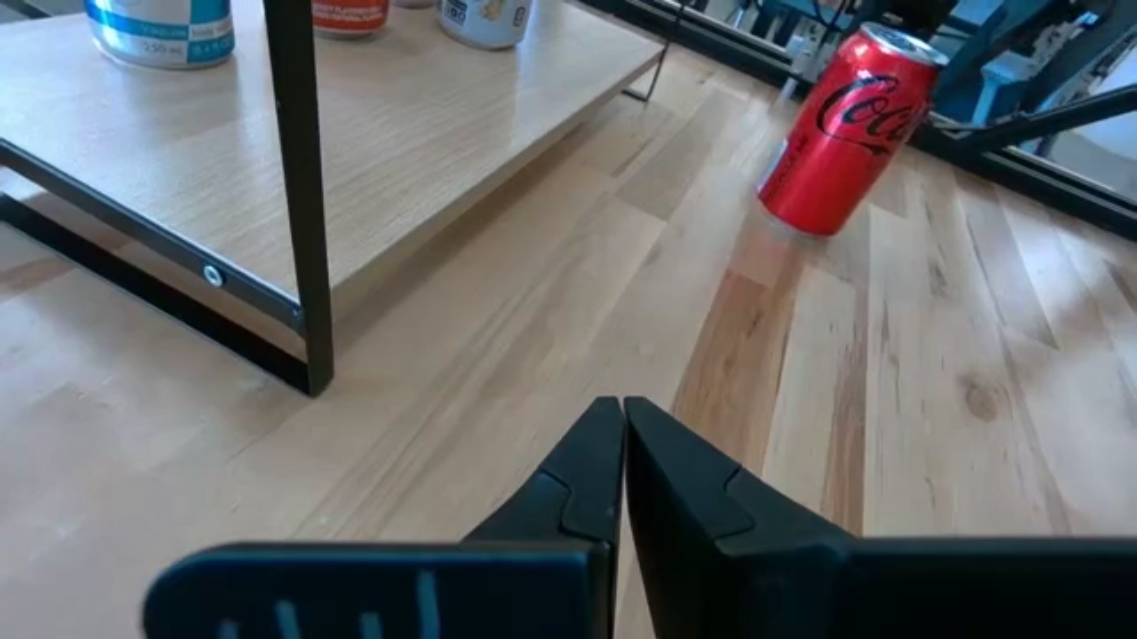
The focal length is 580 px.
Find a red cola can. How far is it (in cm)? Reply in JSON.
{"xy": [866, 105], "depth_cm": 34.1}
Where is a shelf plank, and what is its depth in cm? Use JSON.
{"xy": [445, 112], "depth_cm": 28.2}
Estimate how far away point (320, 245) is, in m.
0.155
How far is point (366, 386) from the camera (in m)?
0.210
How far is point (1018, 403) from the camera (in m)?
0.319
